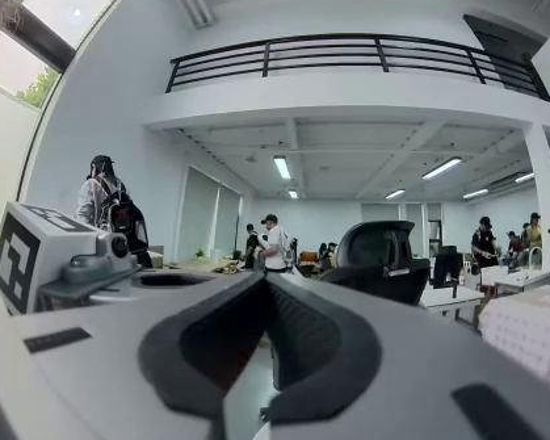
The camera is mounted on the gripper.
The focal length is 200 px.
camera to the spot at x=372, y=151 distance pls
approximately 281.9 centimeters
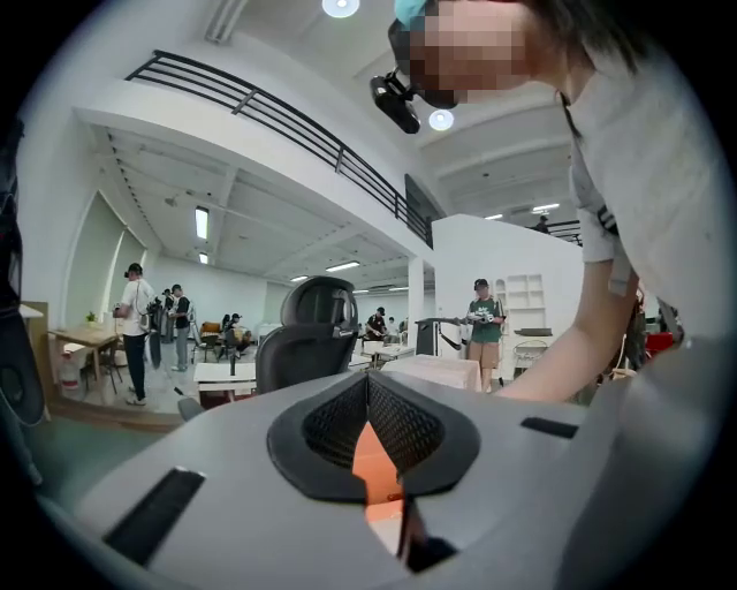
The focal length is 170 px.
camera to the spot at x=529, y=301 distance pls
approximately 245.4 centimeters
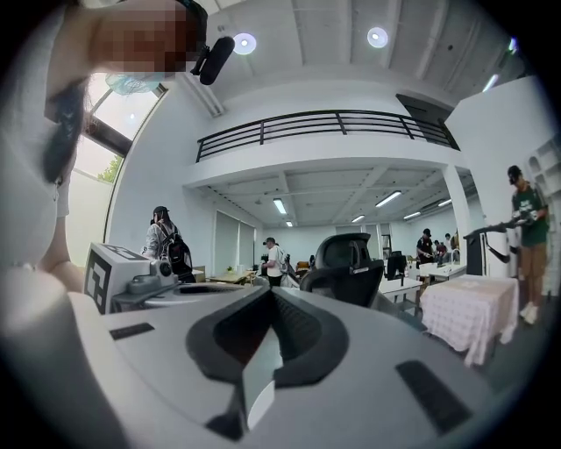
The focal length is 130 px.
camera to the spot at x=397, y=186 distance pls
approximately 249.0 centimeters
